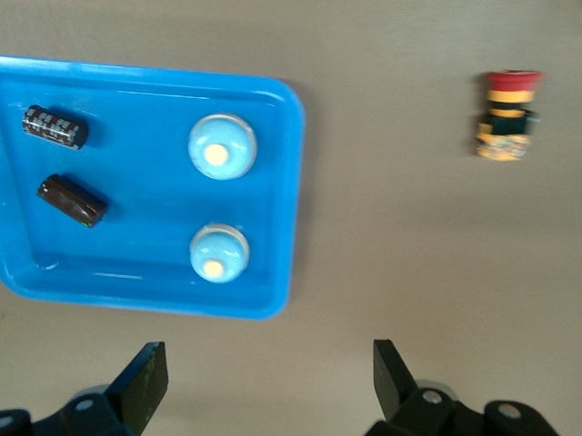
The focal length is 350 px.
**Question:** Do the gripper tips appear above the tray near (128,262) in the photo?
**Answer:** No

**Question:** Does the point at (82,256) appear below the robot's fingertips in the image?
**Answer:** No

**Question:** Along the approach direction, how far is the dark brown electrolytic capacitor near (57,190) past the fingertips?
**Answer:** 20.7 cm

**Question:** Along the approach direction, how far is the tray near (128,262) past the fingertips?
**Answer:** 25.9 cm

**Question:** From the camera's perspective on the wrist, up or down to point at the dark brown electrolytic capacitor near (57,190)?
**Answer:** Up

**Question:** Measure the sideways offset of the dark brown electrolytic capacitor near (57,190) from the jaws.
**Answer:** Left by 23.0 cm

